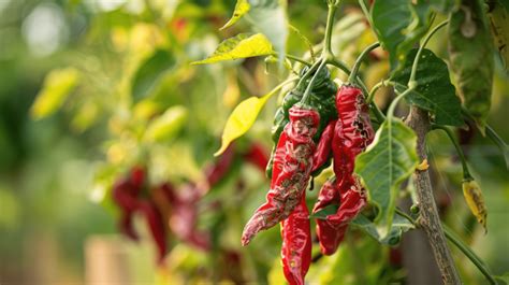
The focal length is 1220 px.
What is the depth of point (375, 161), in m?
0.734
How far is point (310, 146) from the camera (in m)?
0.804
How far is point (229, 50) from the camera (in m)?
0.813
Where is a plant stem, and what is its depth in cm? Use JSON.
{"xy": [428, 200], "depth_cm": 81.2}
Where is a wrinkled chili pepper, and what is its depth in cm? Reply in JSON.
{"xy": [344, 166], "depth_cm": 81.7}
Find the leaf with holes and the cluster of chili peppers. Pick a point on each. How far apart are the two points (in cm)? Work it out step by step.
Leaf with holes: at (387, 168), depth ≈ 72.8 cm
Cluster of chili peppers: at (308, 160), depth ≈ 80.3 cm
Gap in the image plane ≈ 4.3 cm
Depth gap = 80.3 - 72.8 = 7.5 cm
Straight-line distance = sqrt(gap in the image plane^2 + depth gap^2) = sqrt(4.3^2 + 7.5^2) = 8.6 cm
